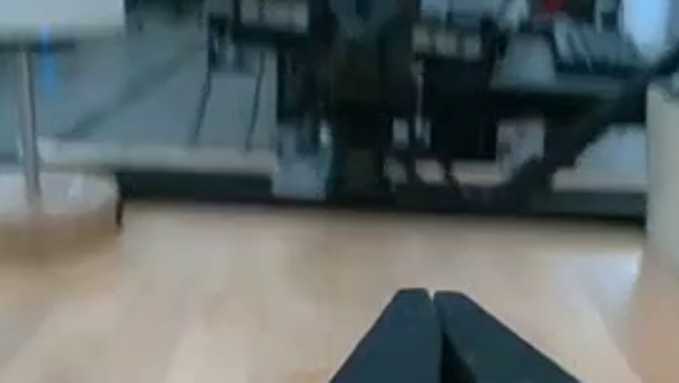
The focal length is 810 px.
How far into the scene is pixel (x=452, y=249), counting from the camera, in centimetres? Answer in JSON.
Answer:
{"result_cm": 68.2}
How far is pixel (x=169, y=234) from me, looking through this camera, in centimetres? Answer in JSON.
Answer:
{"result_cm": 68.7}
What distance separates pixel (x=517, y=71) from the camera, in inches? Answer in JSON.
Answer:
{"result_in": 46.3}
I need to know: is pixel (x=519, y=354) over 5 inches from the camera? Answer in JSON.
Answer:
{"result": false}
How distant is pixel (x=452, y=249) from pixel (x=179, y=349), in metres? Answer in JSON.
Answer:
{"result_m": 0.269}
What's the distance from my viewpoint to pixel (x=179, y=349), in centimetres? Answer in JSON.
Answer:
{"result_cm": 50.1}
